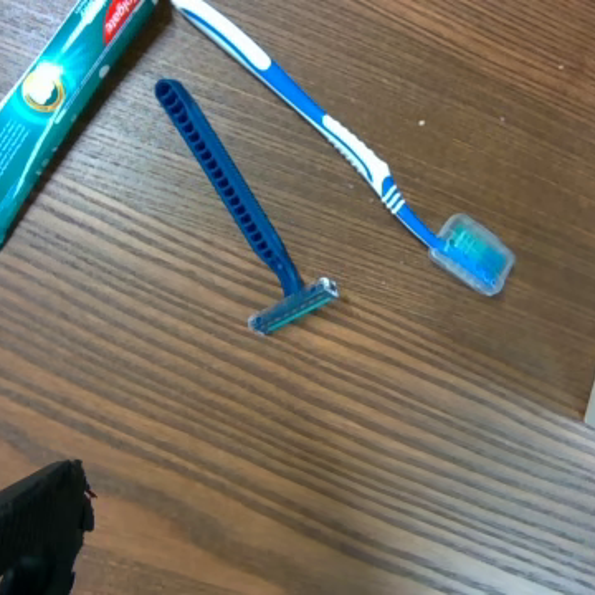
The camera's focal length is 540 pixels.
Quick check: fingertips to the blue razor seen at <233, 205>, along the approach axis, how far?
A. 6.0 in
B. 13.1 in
A. 6.0 in
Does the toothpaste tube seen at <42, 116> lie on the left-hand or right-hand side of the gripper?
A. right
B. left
B. left
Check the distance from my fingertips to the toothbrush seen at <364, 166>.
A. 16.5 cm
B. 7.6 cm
A. 16.5 cm
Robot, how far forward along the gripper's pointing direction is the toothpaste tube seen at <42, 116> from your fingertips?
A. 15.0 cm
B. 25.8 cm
A. 15.0 cm
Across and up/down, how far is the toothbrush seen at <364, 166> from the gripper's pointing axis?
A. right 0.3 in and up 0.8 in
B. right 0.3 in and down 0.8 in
A. right 0.3 in and up 0.8 in
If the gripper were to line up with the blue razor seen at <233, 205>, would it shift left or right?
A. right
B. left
B. left
